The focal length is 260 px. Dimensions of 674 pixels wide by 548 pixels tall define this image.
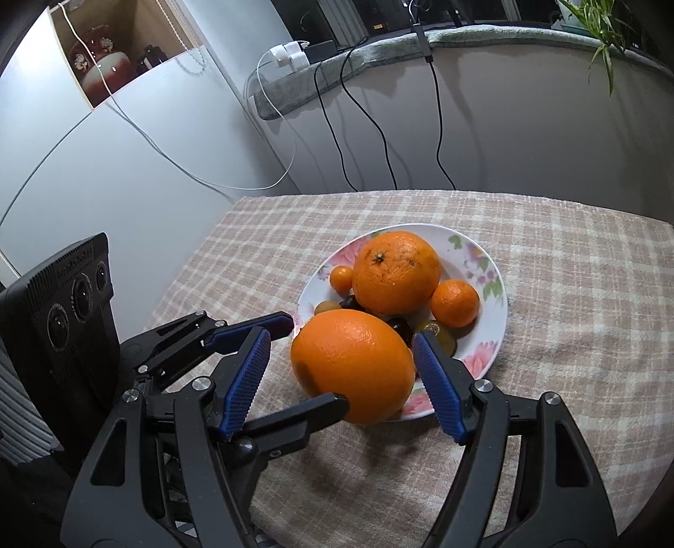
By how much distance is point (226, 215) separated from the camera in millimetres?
533

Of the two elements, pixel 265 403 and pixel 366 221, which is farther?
pixel 366 221

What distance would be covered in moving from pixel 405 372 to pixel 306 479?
131 mm

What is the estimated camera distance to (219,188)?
0.532m

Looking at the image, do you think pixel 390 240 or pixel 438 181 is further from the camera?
pixel 438 181

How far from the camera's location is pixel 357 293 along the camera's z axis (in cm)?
20.6

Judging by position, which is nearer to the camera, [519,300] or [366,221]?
[519,300]

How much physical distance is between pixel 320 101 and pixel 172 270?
462mm

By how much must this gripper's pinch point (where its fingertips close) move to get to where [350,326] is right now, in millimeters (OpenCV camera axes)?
(5, -5, 7)

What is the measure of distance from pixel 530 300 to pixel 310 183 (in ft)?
2.009

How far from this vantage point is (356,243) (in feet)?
0.858

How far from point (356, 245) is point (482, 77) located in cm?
34.2

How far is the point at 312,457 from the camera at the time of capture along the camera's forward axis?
0.167 m

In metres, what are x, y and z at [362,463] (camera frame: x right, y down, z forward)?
(0.018, 0.147, 0.151)

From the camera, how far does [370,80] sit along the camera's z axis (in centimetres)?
37.5

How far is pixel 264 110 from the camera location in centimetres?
51.0

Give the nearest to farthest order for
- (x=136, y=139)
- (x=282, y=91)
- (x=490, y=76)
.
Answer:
1. (x=490, y=76)
2. (x=136, y=139)
3. (x=282, y=91)

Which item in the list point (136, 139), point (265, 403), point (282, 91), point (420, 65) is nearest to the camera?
point (265, 403)

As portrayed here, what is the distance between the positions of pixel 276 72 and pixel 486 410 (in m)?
0.725

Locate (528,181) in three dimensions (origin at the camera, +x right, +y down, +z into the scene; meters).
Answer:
(0.357, -0.160, 0.373)

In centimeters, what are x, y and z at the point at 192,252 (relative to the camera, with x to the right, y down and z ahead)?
(-31.6, -3.0, 49.8)

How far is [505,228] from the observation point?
0.233 meters

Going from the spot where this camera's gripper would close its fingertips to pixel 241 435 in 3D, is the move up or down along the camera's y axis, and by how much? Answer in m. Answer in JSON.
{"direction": "down", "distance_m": 0.029}

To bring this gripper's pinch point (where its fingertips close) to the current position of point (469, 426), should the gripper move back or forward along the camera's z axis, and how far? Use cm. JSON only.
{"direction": "back", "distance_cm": 7.0}

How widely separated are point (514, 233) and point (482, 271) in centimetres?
8.6

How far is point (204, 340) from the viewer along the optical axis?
0.146m

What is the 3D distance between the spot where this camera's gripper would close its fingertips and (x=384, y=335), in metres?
0.024
